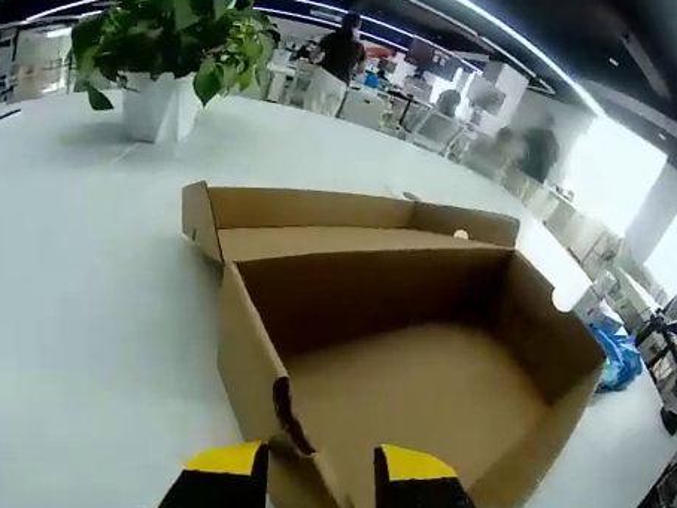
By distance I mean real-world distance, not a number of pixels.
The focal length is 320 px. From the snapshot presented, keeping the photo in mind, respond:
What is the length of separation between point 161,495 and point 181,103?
0.525 m

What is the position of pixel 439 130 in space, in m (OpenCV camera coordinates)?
(0.882, -1.110, 2.526)

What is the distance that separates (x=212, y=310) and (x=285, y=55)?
529.8cm

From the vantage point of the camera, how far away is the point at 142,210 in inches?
11.54

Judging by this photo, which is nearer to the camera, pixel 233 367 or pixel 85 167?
pixel 233 367

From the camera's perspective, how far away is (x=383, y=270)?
0.719 ft

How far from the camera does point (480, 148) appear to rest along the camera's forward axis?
2.776 m

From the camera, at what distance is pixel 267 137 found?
602mm

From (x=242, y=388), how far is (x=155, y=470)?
0.244 ft

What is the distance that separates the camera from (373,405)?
0.642 feet

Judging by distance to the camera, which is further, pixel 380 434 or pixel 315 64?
pixel 315 64

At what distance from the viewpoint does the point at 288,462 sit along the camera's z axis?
0.094m

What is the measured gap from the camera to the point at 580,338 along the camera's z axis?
0.751ft

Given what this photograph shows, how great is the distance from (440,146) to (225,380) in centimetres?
287.9

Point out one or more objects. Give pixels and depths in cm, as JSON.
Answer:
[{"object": "potted plant", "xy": [166, 57], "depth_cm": 33.3}, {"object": "brown cardboard shoe box", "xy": [428, 392], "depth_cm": 21.9}]

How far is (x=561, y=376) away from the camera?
24.0 cm

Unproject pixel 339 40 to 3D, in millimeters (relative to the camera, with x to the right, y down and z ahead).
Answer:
(33, -1794, 2183)

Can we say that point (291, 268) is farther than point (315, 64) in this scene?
No
